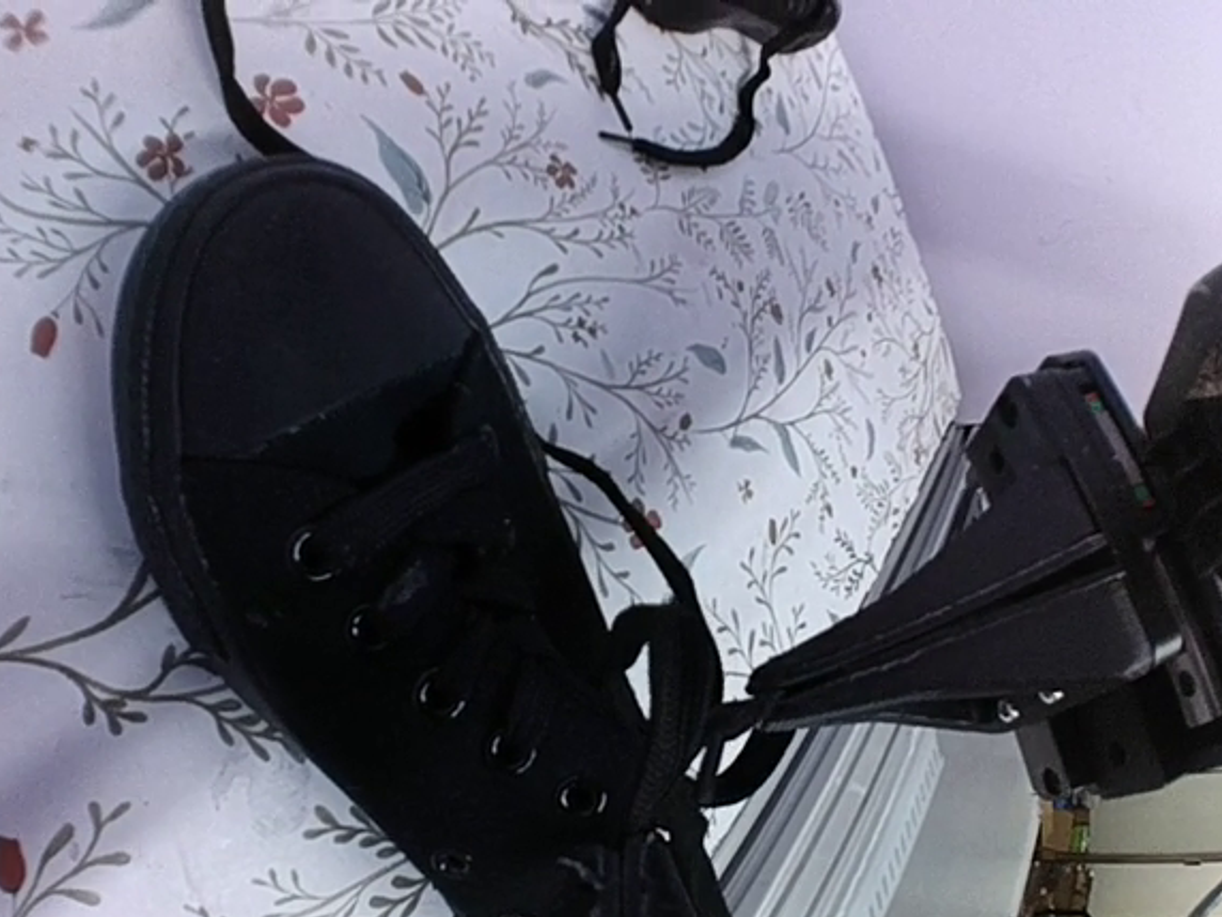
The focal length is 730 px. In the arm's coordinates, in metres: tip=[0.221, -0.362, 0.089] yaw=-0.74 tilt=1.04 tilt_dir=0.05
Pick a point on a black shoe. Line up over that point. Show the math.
Black shoe: at (785, 26)
Where the gripper would land: (451, 825)
Error right in the picture ≈ 0.195 m
Error up in the picture ≈ 0.362 m
Picture right, in the arm's axes = (cos(yaw), sin(yaw)) = (cos(-0.74), sin(-0.74)) = (0.738, -0.674)
Picture up, in the arm's axes = (-sin(yaw), cos(yaw)) = (0.674, 0.738)
Move = error right · picture right + error up · picture up = 0.195 · (0.738, -0.674) + 0.362 · (0.674, 0.738) = (0.388, 0.136) m
Target = tip + move = (0.221, -0.362) + (0.388, 0.136) = (0.609, -0.226) m
Distance to move = √(0.388² + 0.136²) = 0.411 m
Lined up to begin with (within 0.02 m)? 0.411 ≥ 0.02, so no
